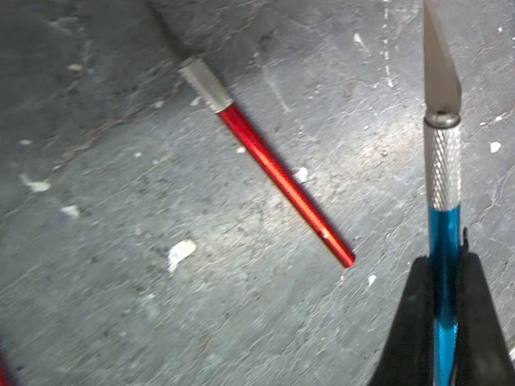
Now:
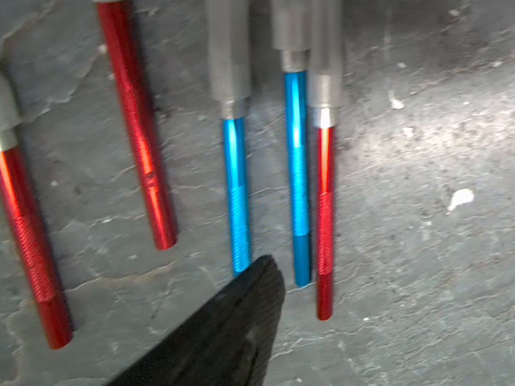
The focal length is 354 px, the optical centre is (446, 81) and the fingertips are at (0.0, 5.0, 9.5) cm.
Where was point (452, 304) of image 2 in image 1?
[224, 366]
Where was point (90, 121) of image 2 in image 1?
out of view
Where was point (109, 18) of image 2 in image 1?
out of view
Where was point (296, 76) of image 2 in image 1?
out of view
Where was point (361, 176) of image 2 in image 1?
[22, 285]
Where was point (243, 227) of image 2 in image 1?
out of view
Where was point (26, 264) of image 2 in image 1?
out of view
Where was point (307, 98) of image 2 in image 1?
out of view
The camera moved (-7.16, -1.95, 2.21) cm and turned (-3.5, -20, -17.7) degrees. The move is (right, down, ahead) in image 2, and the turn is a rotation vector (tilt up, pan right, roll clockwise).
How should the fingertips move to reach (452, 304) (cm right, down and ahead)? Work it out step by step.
Same point in image 1: (224, 366)
Lens distortion: small
Without the rotation = (224, 366) rotated by (3.5, 20, 17.7) degrees = (318, 244)
Disparity in x = 318 − 452 = -134 px
Pixels from centre = 318 − 446 = -128 px
Depth = (focal length × move right − pixels from centre × move ahead) / disparity = (354 × (-7.16) − (-128) × 2.21) / (-134) = (-2534.64 − (-282.88)) / (-134) = -2251.76 / (-134) = 16.8 cm
Right of the camera ≈ 0.3 cm
Down from the camera ≈ 9.9 cm
Offset = (right, down, depth) − fingertips = (0.3, 9.9, 16.8) − (0.0, 5.0, 9.5) = (0.3, 4.9, 7.3) cm
Would the fingertips close on that exact spot? no
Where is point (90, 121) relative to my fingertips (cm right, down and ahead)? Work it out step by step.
Same point in image 1: out of view, so can't triangulate
Estimated depth ≈ 13.0 cm
Right of the camera = (x − centre x) × depth / focal length = (90 − 446) × 13.0 / 354 = -13.1 cm
Down from the camera = (y − centre y) × depth / focal length = (121 − 81) × 13.0 / 354 = 1.5 cm
Offset = (right, down, depth) − fingertips = (-13.1, 1.5, 13.0) − (0.0, 5.0, 9.5) = (-13.1, -3.5, 3.5) cm
Would the fingertips close on that exact spot? no
